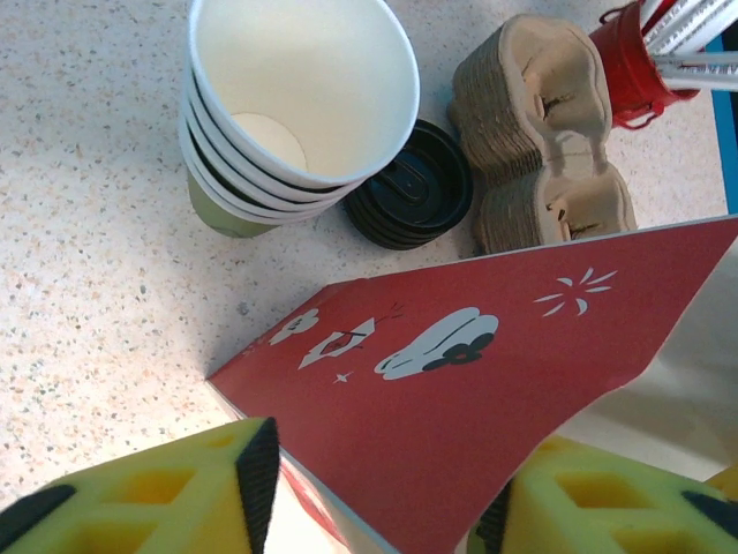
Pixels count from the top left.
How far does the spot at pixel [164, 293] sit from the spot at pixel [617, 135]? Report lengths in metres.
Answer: Straight-line distance, the spot at pixel [617, 135] to the spot at pixel [164, 293]: 0.508 metres.
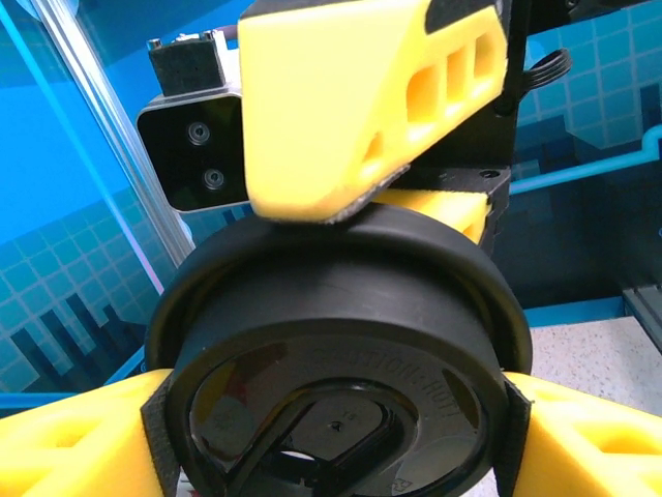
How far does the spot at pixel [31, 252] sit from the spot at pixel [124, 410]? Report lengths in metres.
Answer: Straight-line distance, the spot at pixel [124, 410] to the spot at pixel [31, 252]: 0.617 metres.
